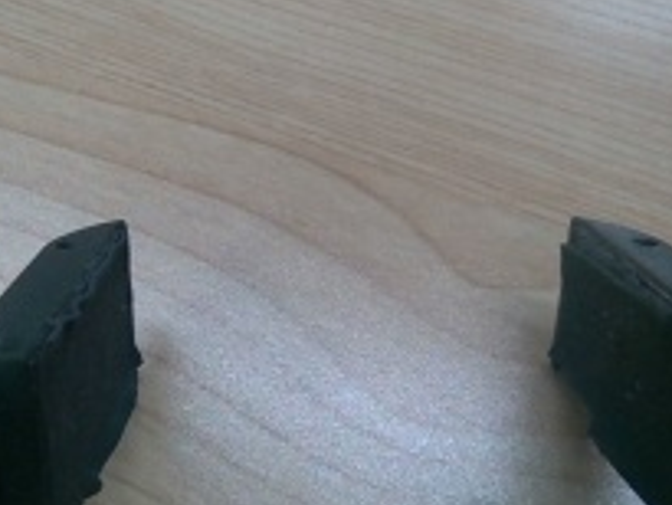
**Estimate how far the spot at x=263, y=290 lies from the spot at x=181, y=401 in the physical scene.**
That's roughly 0.02 meters.

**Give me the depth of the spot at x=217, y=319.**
I'd say 0.11 meters.

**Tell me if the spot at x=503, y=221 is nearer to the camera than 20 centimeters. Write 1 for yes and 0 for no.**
1

